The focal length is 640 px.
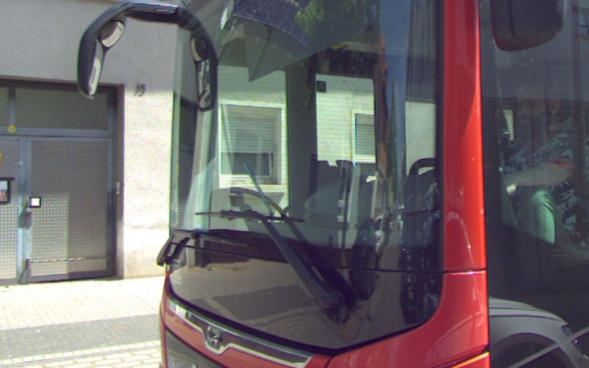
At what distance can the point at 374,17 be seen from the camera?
2.79 m

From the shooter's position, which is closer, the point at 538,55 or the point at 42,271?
the point at 538,55

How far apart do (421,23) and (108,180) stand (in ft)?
26.2

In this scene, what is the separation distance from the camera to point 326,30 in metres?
3.10

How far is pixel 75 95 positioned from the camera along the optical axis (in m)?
9.55

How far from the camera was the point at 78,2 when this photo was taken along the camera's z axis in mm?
9185

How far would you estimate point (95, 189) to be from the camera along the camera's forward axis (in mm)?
9673

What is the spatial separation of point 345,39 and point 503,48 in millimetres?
1122

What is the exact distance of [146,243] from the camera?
31.9ft

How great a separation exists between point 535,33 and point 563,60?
0.43 ft

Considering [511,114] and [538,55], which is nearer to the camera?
[511,114]

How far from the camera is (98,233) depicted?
9.74 metres

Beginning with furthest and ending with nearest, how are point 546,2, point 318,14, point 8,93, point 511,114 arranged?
point 8,93
point 318,14
point 546,2
point 511,114

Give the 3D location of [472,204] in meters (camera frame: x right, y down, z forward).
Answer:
(0.61, 0.07, 2.16)

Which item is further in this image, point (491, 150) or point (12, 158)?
point (12, 158)

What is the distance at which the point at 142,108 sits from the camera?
967cm

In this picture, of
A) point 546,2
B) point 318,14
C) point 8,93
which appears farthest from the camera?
point 8,93

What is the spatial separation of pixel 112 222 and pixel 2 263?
1.55m

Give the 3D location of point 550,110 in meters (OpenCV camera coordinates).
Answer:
(0.83, -0.23, 2.03)

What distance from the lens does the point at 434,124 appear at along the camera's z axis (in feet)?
15.4

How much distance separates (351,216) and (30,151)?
25.7 ft

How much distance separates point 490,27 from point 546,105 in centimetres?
30

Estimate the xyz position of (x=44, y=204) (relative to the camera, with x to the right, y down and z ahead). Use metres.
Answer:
(-3.54, 0.27, 9.35)
